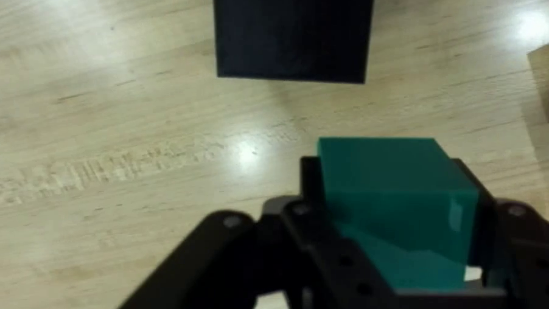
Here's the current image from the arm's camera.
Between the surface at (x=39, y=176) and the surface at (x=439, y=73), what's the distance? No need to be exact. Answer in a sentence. A string stretched from the surface at (x=39, y=176) to the surface at (x=439, y=73) would measure 28 cm.
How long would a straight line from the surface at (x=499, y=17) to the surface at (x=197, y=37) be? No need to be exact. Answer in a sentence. The Euclidean distance from the surface at (x=499, y=17) to the surface at (x=197, y=37) measures 17 cm.
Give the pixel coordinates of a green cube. (x=400, y=210)
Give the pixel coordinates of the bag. I don't see any bag in this image.
